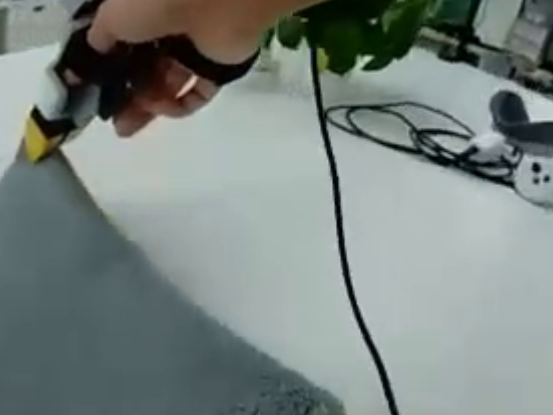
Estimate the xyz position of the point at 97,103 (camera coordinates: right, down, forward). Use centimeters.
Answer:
(-12.1, -7.0, 26.1)

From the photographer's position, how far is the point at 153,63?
0.261 meters

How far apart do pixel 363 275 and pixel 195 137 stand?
0.279m

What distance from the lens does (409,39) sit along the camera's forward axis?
1.985ft

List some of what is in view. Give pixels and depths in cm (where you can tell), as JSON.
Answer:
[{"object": "black cable", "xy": [345, 261]}, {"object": "white table", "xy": [487, 311], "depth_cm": 30.3}, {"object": "green plant", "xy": [367, 21], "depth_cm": 58.9}]

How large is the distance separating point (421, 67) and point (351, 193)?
3.323ft

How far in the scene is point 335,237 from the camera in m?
0.364

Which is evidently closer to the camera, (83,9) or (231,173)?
(83,9)

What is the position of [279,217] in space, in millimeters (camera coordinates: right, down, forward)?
(2, 9, 378)

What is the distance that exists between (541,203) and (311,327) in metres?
0.420

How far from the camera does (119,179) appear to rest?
39.7cm

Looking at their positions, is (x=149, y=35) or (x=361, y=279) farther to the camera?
(x=361, y=279)

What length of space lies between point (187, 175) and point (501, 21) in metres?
6.111

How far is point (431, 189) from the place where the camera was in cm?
47.8

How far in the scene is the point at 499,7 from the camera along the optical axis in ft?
16.104

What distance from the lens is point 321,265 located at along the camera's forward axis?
327 millimetres

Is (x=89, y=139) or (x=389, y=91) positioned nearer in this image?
(x=89, y=139)

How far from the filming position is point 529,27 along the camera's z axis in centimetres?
510.6
